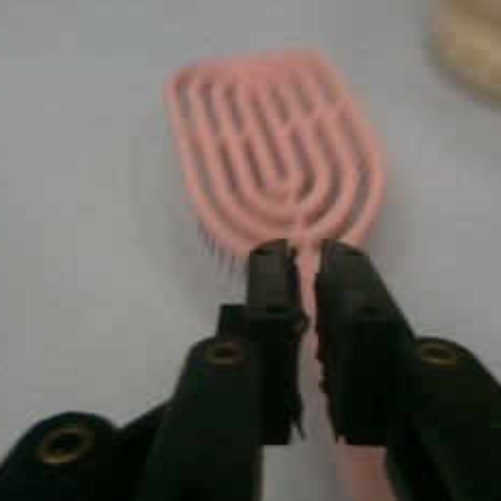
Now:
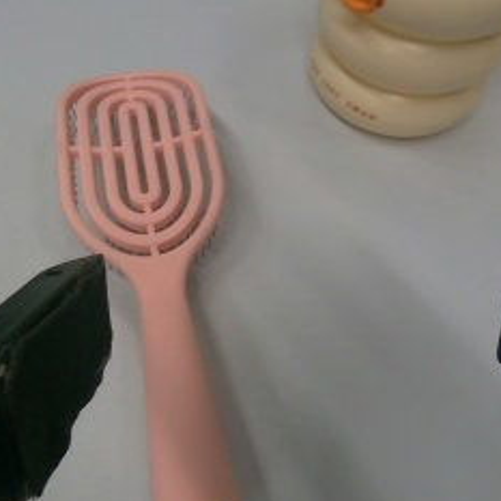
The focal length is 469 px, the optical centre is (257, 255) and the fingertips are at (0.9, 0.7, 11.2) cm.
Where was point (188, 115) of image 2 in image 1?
[320, 92]
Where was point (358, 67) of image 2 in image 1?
out of view
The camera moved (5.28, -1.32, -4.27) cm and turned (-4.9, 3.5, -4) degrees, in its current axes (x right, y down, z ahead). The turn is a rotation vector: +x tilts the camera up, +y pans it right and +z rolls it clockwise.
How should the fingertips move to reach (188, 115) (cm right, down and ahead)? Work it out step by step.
Match in image 1: (320, 92)
Lens distortion: small
With the camera's turn undone = (320, 92) rotated by (4.9, -3.5, 4) degrees = (306, 51)
Shift in x = 306 - 188 = 118 px
Pixels from centre = 306 - 257 = 49 px
Depth = (focal length × move right - pixels from centre × move ahead) / shift = (469 × 5.28 - 49 × (-4.27)) / 118 = (2476.32 - (-209.23)) / 118 = 2685.55 / 118 = 22.8 cm
Right of the camera = (x - centre x) × depth / focal length = (188 - 257) × 22.8 / 469 = -3.4 cm
Down from the camera = (y - centre y) × depth / focal length = (115 - 255) × 22.8 / 469 = -6.8 cm
From the fingertips = (right, down, depth) - fingertips = (-3.4, -6.8, 22.8) - (0.9, 0.7, 11.2) = (-4.3, -7.5, 11.6) cm
Would closing now pinch that exact spot? no
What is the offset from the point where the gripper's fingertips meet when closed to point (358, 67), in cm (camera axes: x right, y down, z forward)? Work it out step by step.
Match in image 1: out of view, so can't triangulate
Depth by eye ≈ 23.1 cm
Right of the camera = (x - centre x) × depth / focal length = (358 - 257) × 23.1 / 469 = 5.0 cm
Down from the camera = (y - centre y) × depth / focal length = (67 - 255) × 23.1 / 469 = -9.3 cm
From the fingertips = (right, down, depth) - fingertips = (5.0, -9.3, 23.1) - (0.9, 0.7, 11.2) = (4.1, -10.0, 11.9) cm
Would closing now pinch that exact spot? no
